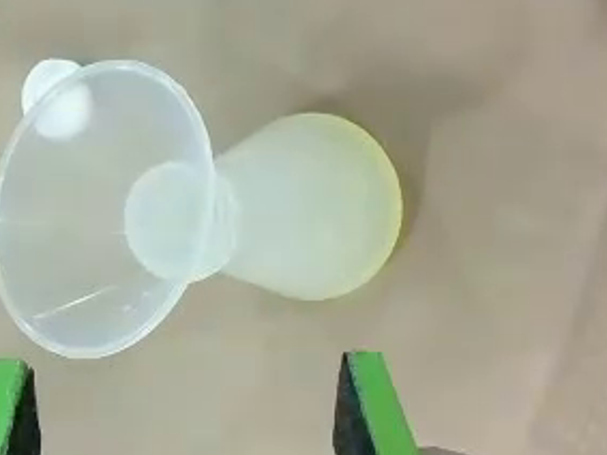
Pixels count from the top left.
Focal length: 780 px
Say whether point 52,333 sits closer to the lens than point 582,54 does.
Yes
I need to know: is point 320,359 over 19 centimeters from the camera?
Yes
Could you estimate how much farther point 346,299 is from the camera than point 89,312? (in cm) Answer in a sentence.
It's 18.4 centimeters farther away.
Which of point 56,237 and point 603,350 is at the greater distance from the camera? Answer in a sentence.
Point 603,350 is the farther one.
How much is the distance from point 582,54 to point 52,333? (in cm) Tell me briefly.
Roughly 30.2 centimeters in a straight line.
